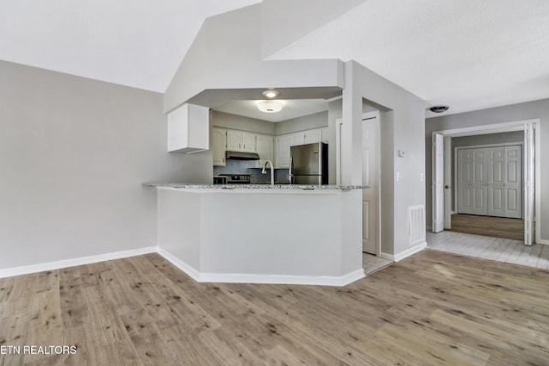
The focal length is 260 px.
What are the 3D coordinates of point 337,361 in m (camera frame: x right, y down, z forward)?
(0.38, 1.08, 1.57)

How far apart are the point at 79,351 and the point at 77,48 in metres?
3.11

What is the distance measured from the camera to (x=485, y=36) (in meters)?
2.29

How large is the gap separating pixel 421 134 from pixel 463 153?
499cm

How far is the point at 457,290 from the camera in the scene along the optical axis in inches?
102

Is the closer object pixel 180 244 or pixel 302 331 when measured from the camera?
pixel 302 331

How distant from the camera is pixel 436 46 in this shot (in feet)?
8.07

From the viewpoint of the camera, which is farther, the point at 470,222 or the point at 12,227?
the point at 470,222

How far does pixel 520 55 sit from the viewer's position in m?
2.66

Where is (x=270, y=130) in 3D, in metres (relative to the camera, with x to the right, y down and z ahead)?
(-0.11, -1.26, 6.23)

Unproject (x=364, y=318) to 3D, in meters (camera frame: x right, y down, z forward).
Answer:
(0.71, 1.07, 2.06)

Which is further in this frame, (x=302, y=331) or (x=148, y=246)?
(x=148, y=246)

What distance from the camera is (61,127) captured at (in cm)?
322

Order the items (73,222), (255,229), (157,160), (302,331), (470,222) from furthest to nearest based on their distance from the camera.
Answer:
(470,222) > (157,160) > (73,222) > (255,229) > (302,331)

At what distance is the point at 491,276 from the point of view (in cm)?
298

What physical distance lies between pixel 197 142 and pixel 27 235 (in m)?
2.24

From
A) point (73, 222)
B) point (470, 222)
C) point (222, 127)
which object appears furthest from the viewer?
point (470, 222)

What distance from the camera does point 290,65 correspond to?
2.70 meters

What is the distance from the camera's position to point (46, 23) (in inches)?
105

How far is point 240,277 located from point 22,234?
260 cm

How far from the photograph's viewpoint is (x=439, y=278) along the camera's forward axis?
9.54 ft

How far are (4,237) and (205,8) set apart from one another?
3360mm

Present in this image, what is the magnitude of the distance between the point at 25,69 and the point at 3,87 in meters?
0.31
